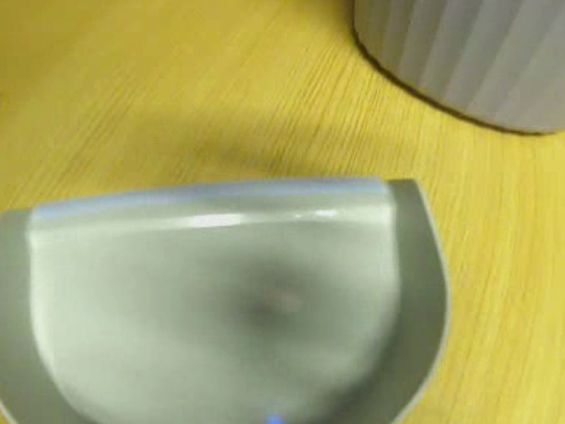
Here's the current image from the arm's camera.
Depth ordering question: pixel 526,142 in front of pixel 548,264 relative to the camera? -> Nope.
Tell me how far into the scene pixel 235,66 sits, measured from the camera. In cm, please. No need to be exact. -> Approximately 31 cm.
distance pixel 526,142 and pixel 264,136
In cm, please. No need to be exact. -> Approximately 18 cm.
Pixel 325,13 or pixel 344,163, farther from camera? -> Pixel 325,13.
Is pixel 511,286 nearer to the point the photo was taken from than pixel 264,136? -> Yep.
